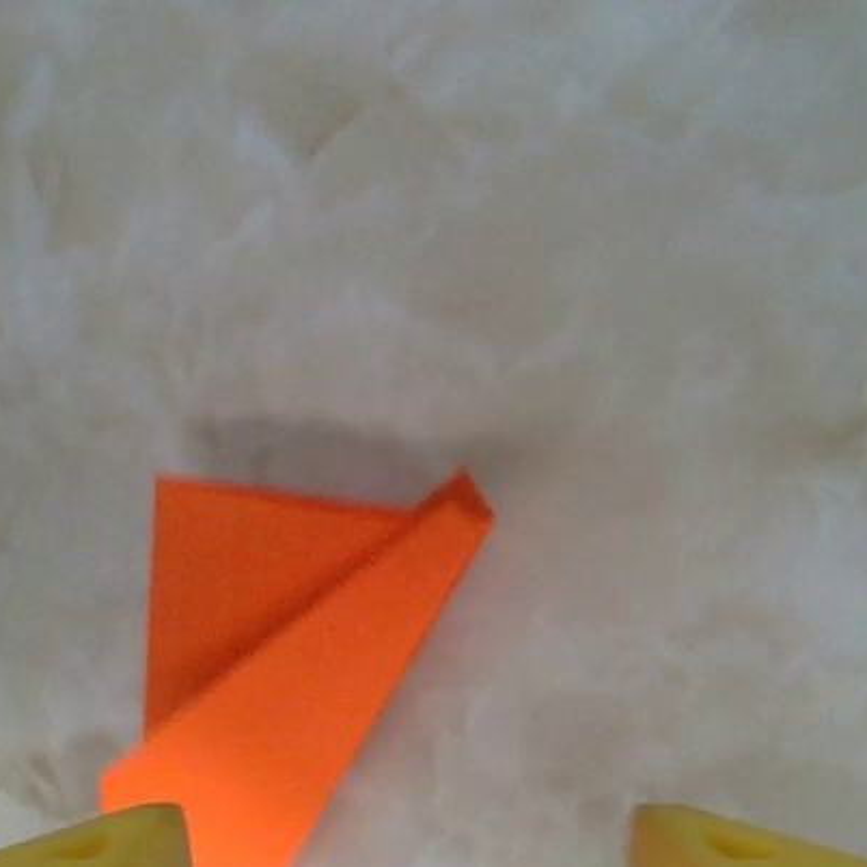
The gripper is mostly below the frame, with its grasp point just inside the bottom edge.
Does the orange paper plane lie left or right of the jaws?
Left
The orange paper plane: still ahead of the fingertips after they advance 48 mm in the direction they face? (Y/N)
Y
